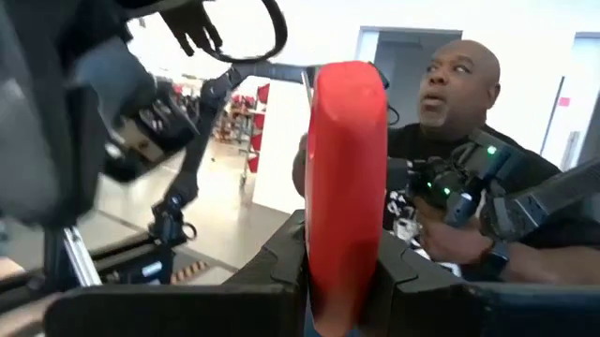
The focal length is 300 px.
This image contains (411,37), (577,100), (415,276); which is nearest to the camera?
(415,276)

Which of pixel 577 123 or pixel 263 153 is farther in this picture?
pixel 263 153

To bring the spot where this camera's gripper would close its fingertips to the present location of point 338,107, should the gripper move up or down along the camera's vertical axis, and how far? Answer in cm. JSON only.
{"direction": "up", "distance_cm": 3.1}

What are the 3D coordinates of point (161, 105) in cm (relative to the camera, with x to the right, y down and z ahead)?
(-7.8, -3.7, 16.8)

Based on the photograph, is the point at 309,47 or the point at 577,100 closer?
the point at 577,100

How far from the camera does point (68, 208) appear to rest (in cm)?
7.2

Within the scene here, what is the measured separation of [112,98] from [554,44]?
3311mm

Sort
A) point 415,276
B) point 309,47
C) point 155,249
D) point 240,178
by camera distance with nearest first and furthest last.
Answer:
point 415,276 < point 155,249 < point 309,47 < point 240,178

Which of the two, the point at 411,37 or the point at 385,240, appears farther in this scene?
the point at 411,37

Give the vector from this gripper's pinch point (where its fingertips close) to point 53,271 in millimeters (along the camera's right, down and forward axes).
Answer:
(-415, 146, 381)

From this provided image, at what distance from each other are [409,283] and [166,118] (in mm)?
160

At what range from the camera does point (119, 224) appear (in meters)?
2.645

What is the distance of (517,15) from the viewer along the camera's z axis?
2533 millimetres

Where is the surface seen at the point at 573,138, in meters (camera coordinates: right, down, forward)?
(2.253, -0.273, 2.494)

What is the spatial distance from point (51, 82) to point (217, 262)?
2303 millimetres

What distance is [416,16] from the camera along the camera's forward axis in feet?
9.529

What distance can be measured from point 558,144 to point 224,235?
2971 millimetres

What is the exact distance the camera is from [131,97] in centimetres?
13.3

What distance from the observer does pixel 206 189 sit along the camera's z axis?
3937mm

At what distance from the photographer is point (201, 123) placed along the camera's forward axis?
2.274 ft

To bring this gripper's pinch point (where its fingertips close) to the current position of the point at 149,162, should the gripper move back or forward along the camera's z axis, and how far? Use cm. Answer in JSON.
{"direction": "forward", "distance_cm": 7.2}

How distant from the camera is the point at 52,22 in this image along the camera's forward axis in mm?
91

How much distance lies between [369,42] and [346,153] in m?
3.477

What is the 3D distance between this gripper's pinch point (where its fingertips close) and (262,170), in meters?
3.610

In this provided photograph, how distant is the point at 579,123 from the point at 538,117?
0.998 feet

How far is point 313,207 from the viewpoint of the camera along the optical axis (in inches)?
2.58

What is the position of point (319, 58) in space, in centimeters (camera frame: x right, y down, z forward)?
(19.3, -125.9, 339.1)
